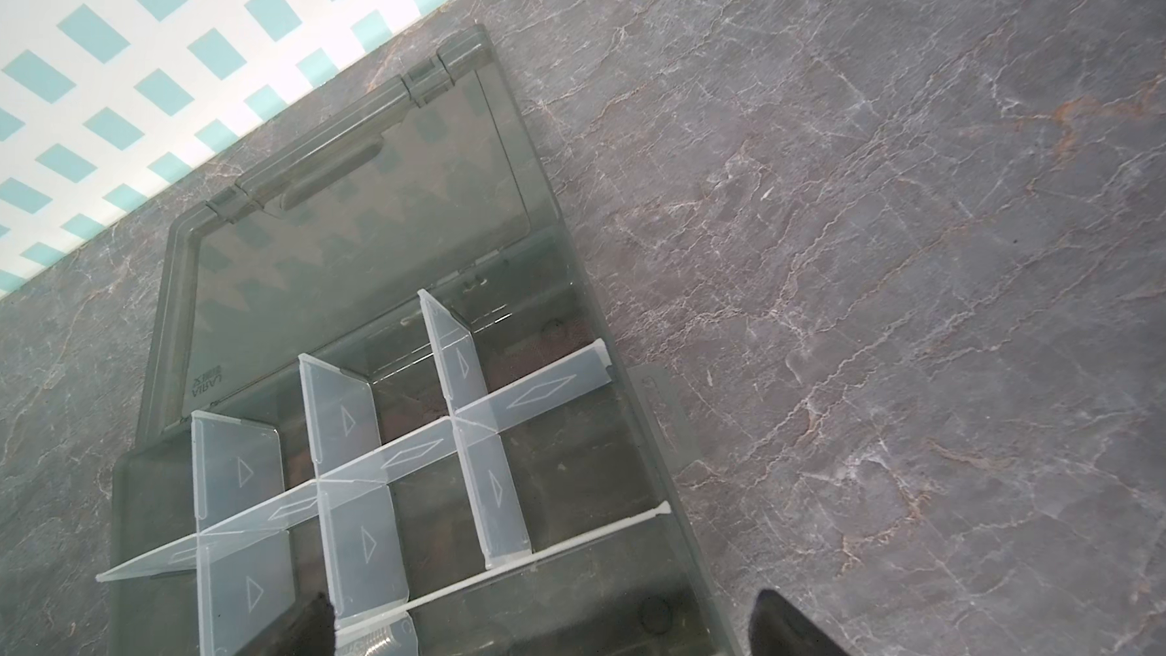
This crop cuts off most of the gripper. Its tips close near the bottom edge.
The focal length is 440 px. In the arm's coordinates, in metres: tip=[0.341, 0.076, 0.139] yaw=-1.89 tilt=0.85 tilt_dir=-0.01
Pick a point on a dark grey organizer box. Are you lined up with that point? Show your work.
Dark grey organizer box: pixel (584, 649)
Where the gripper would land if lowered straight down: (623, 574)
Gap right in the picture ≈ -0.019 m
Gap up in the picture ≈ -0.031 m
Picture right, in the arm's axes = (cos(yaw), sin(yaw)) = (cos(-1.89), sin(-1.89)) = (-0.314, -0.949)
Picture up, in the arm's axes = (-sin(yaw), cos(yaw)) = (0.949, -0.314)
Move = gap right · picture right + gap up · picture up = -0.019 · (-0.314, -0.949) + (-0.031) · (0.949, -0.314) = (-0.023, 0.028) m
Target = tip + move = (0.341, 0.076) + (-0.023, 0.028) = (0.318, 0.104) m
Length of the move = √((-0.023)² + 0.028²) = 0.036 m
Lined up (within 0.02 m)? 0.036 ≥ 0.02, so no
